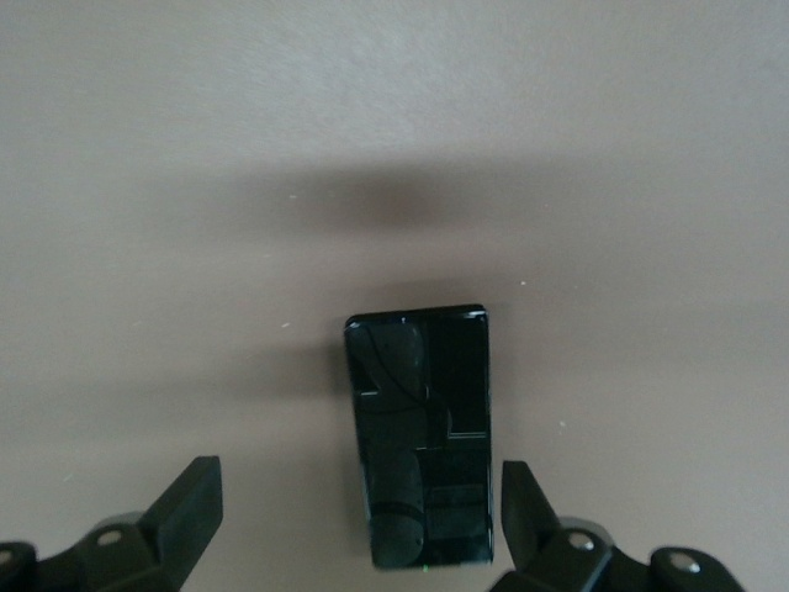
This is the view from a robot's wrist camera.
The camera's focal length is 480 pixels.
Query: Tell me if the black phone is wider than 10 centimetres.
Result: No.
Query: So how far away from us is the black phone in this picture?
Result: 23.8 centimetres.
